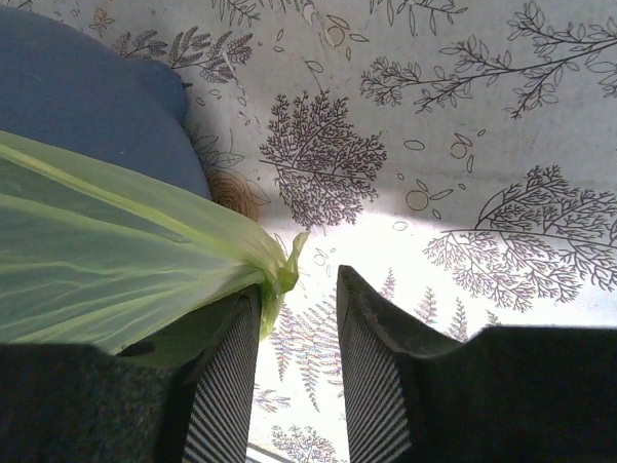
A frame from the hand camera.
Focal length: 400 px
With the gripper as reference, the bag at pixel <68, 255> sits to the left.
